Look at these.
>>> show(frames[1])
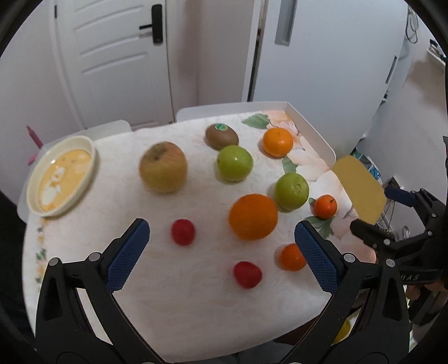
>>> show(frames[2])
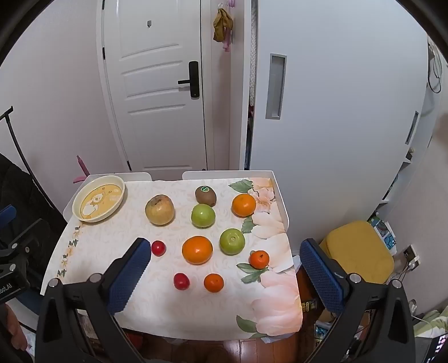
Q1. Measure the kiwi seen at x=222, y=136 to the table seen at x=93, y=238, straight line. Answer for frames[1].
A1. Best guess: 0.275 meters.

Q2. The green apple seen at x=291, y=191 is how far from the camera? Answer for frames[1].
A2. Roughly 0.221 meters.

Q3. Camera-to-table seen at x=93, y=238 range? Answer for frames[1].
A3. Its depth is about 0.194 meters.

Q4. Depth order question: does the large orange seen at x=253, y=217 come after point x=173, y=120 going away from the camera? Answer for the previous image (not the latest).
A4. No.

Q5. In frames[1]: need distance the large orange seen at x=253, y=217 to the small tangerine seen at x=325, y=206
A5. About 0.124 meters apart.

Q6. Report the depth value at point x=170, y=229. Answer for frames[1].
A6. Approximately 0.224 meters.

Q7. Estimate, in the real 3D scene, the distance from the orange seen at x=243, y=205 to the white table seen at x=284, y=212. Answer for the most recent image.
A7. 0.098 meters or so.

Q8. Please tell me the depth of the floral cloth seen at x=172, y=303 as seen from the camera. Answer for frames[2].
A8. I'd estimate 0.252 meters.

